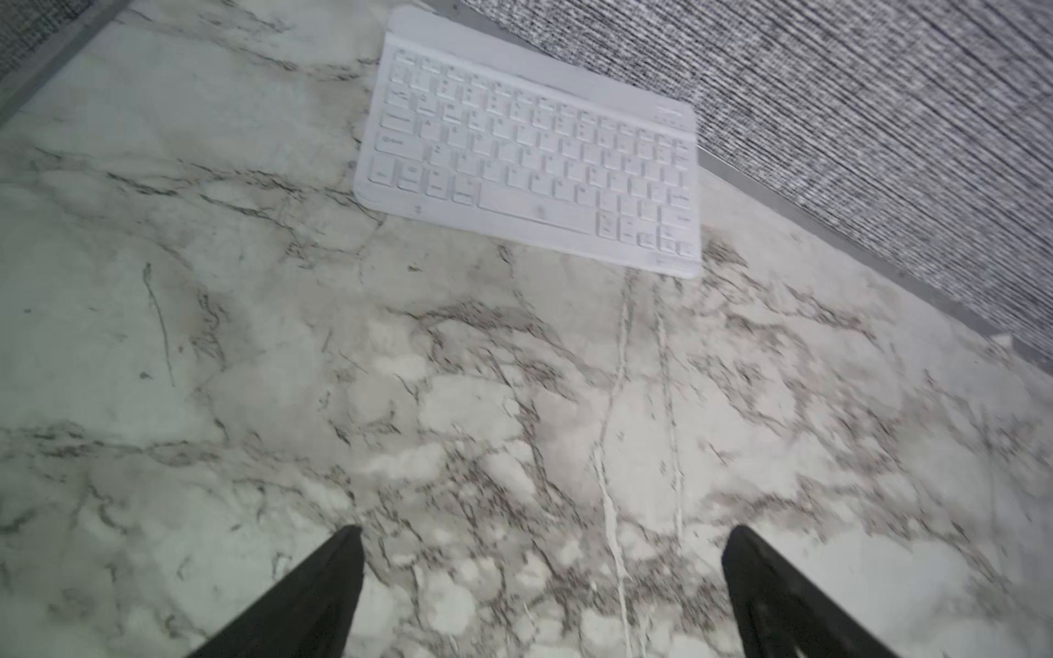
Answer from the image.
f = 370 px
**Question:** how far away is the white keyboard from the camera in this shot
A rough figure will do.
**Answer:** About 256 millimetres.

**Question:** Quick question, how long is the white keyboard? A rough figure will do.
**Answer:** I'd put the white keyboard at 249 millimetres.

